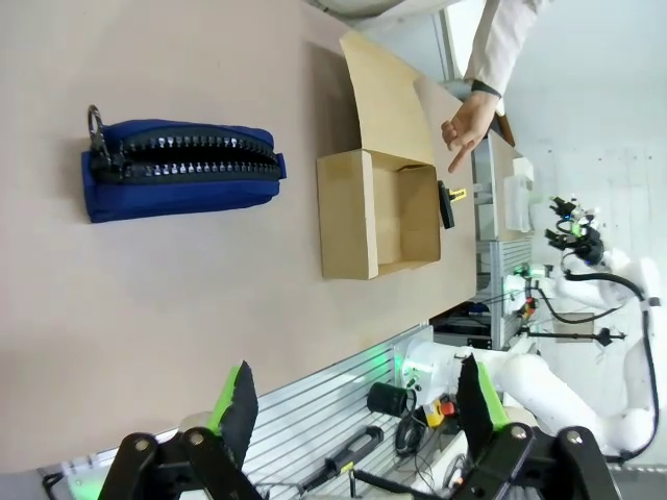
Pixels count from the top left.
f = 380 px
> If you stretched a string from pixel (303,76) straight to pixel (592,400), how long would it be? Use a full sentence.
The actual distance between pixel (303,76) and pixel (592,400) is close to 376 centimetres.
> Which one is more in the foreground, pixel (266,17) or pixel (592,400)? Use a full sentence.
In this photo, of pixel (266,17) and pixel (592,400), the one closer to the camera is pixel (266,17).
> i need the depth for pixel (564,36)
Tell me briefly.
The camera's distance to pixel (564,36) comes out to 198 centimetres.
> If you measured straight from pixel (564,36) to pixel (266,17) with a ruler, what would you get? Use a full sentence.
A string stretched from pixel (564,36) to pixel (266,17) would measure 258 centimetres.
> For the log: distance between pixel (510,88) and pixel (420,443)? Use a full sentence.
The real-world distance between pixel (510,88) and pixel (420,443) is approximately 309 centimetres.
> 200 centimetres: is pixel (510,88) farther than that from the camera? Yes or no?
yes
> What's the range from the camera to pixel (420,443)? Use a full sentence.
Seen from the camera, pixel (420,443) lies at a depth of 108 centimetres.
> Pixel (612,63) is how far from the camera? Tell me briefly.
Looking through the camera, pixel (612,63) is about 206 centimetres away.
